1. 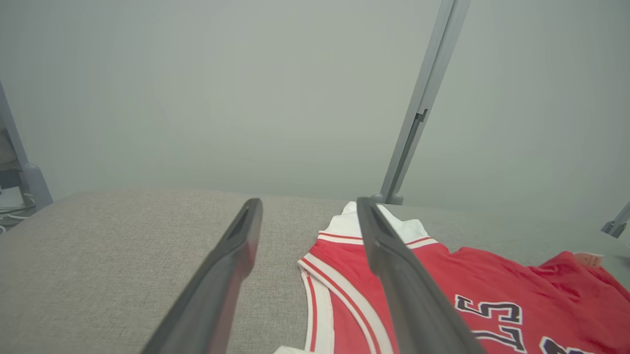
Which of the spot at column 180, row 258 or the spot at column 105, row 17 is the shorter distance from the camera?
the spot at column 180, row 258
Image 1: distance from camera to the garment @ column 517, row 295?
25.2cm
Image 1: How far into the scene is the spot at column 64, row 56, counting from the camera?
49.9cm
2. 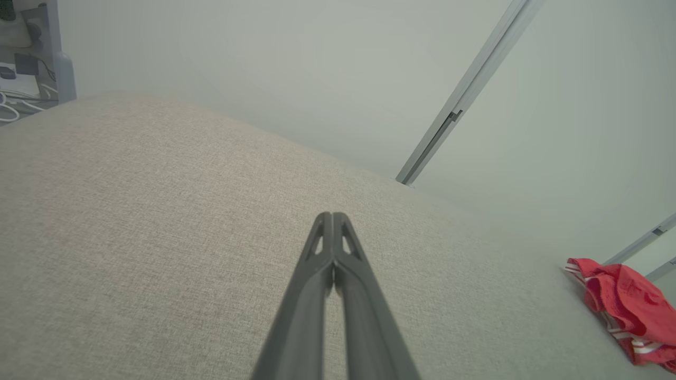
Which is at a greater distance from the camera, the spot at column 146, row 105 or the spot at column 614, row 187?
the spot at column 614, row 187
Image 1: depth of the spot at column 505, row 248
35.6cm
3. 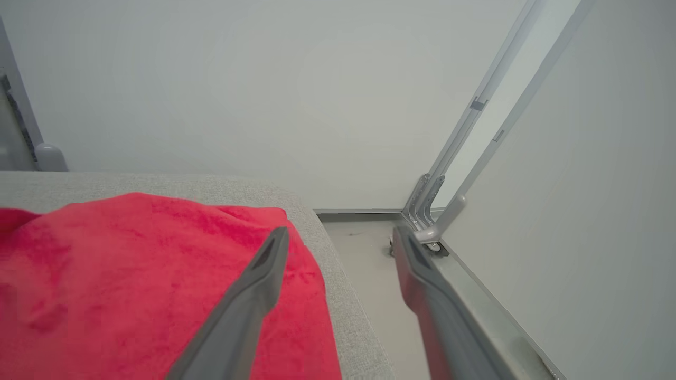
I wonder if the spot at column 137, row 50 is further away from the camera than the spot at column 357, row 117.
no
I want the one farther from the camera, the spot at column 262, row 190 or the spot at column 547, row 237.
the spot at column 547, row 237
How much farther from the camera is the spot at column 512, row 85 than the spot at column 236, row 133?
13.0cm
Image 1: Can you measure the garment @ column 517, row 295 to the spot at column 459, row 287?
6.6cm
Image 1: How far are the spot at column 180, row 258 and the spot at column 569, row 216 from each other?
130.9cm
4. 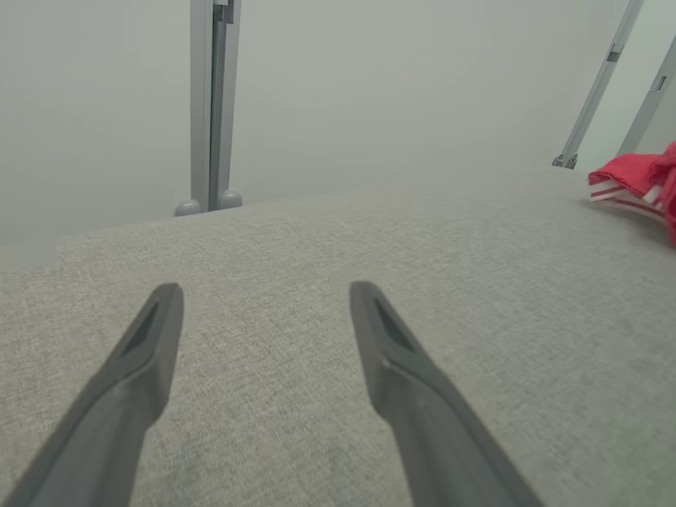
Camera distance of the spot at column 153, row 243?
25.0cm
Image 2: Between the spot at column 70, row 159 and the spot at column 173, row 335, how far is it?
21.4cm
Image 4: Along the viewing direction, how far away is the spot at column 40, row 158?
44.8cm
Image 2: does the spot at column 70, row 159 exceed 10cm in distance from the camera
yes
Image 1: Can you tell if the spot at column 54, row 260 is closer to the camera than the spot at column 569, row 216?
yes
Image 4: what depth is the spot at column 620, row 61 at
113.2cm
